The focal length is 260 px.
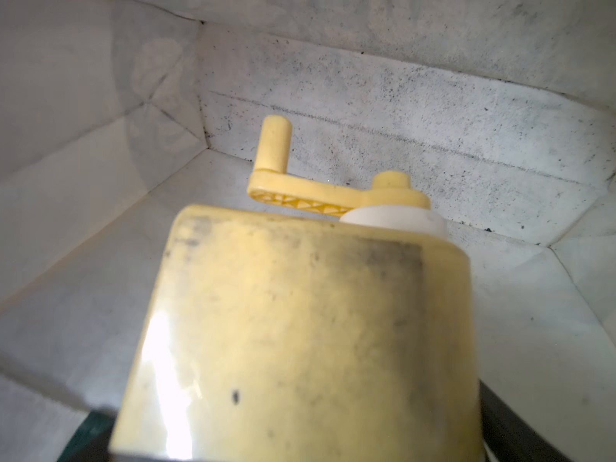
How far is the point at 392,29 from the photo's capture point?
17.7 centimetres

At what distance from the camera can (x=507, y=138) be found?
19.6 centimetres

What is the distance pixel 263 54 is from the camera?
0.702ft

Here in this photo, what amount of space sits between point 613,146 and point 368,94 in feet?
0.571

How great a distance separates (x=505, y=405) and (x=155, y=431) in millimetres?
79

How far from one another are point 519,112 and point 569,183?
0.228ft

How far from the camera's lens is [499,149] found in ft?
0.661

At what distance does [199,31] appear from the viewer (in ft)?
0.711

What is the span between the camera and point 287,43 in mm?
205

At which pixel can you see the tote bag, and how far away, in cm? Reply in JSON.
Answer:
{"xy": [462, 141], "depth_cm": 20.7}

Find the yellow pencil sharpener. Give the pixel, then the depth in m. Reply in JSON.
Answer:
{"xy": [303, 319], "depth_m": 0.057}

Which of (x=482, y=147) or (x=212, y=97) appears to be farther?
(x=212, y=97)

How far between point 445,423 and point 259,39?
249 mm

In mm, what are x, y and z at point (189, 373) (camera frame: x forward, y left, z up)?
(54, 24, -27)

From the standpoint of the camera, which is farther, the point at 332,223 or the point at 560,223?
the point at 560,223

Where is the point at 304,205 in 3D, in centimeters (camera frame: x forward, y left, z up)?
(10.1, 0.1, 0.9)

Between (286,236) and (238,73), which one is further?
(238,73)

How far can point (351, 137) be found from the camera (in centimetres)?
23.4

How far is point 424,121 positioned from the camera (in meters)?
0.208
